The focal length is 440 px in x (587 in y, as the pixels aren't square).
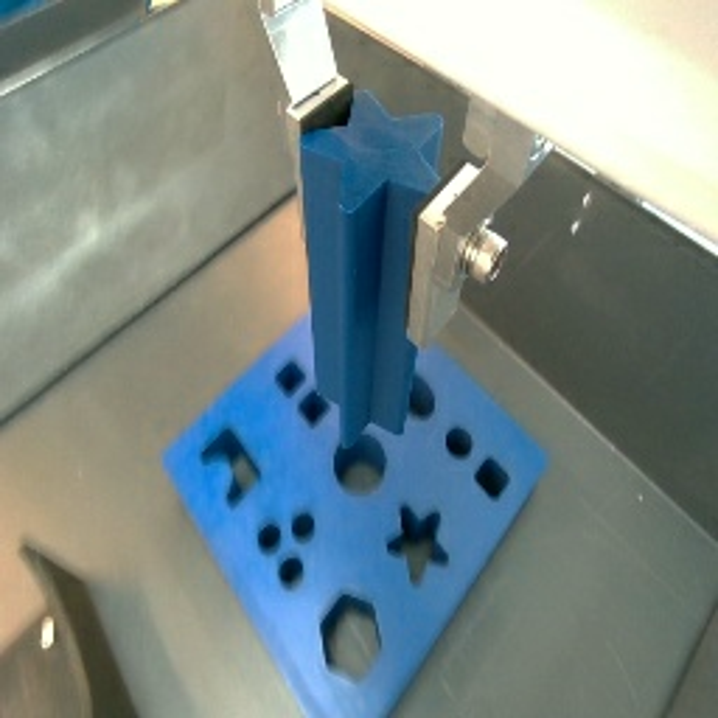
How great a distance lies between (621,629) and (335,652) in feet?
0.727

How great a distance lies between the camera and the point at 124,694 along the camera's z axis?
32.7 centimetres

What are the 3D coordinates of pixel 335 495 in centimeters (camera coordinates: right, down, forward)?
(-1.2, 8.0, 34.1)

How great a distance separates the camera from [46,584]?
0.309m

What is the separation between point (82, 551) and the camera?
382 millimetres

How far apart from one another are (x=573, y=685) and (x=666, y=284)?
23.1cm

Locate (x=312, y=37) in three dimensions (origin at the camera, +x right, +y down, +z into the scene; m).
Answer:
(-0.011, -0.068, 0.123)

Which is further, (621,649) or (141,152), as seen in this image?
(141,152)

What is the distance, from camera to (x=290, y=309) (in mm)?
488

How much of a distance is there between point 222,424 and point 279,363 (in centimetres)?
6.4

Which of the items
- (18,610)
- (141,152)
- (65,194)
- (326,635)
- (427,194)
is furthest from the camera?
(141,152)

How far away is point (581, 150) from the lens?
0.077m

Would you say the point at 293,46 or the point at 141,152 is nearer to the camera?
the point at 293,46

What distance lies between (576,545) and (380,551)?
17.3 cm

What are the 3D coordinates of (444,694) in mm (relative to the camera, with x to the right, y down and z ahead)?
(69, 186, 321)

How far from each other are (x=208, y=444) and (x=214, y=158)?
0.289 meters

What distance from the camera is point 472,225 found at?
0.342ft

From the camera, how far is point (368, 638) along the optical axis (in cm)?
33.9

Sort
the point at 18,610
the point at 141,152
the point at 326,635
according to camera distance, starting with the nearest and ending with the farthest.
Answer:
the point at 326,635 < the point at 18,610 < the point at 141,152

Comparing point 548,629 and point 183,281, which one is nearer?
point 548,629

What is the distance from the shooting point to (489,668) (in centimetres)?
32.7

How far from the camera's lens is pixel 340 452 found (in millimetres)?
369

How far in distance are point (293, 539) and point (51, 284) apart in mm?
342
